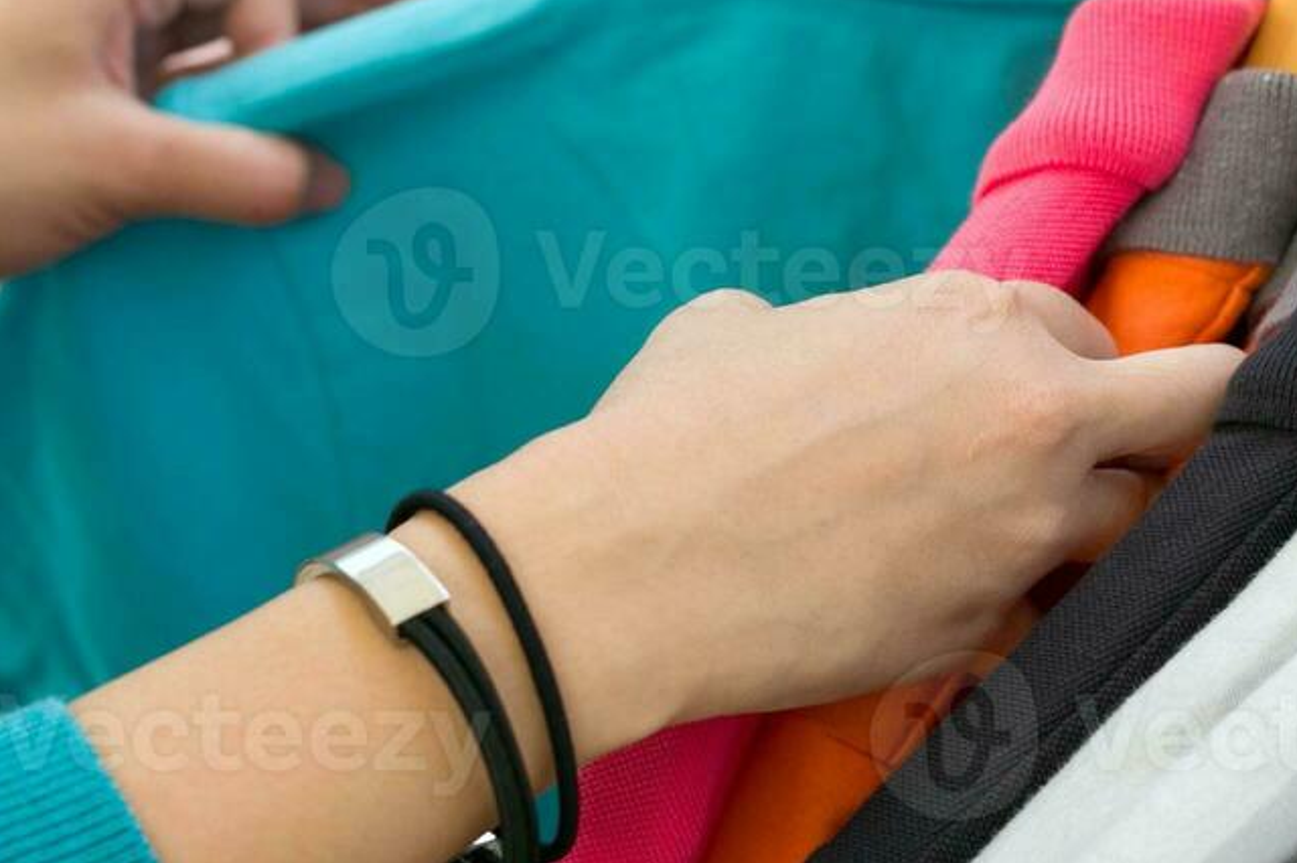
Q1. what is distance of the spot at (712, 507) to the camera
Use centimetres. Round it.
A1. From where the picture was taken, the spot at (712, 507) is about 71 cm away.

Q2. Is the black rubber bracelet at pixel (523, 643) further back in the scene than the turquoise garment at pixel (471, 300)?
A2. no

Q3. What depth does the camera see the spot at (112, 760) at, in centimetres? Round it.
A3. The camera is separated from the spot at (112, 760) by 68 cm.

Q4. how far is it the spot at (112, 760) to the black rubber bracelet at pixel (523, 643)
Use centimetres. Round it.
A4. Measured point to point, the spot at (112, 760) and the black rubber bracelet at pixel (523, 643) are 7 cm apart.

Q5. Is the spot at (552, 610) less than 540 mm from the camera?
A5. no

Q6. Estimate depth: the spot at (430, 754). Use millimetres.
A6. The distance from the camera to the spot at (430, 754) is 697 mm.

